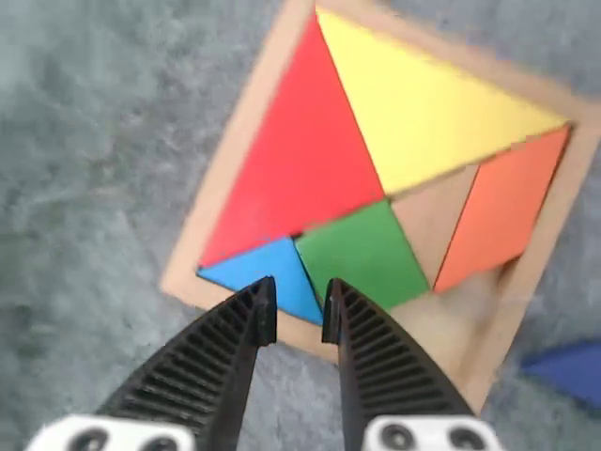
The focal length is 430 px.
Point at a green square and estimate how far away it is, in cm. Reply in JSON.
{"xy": [363, 249], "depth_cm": 14.9}
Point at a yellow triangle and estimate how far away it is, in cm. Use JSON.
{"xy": [430, 119], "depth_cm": 15.0}
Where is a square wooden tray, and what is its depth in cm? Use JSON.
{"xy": [466, 326], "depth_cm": 16.1}
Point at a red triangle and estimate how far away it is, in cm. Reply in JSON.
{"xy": [307, 173], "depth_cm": 14.9}
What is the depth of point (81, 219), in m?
0.157
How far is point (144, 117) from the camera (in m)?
0.157
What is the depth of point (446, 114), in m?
0.150
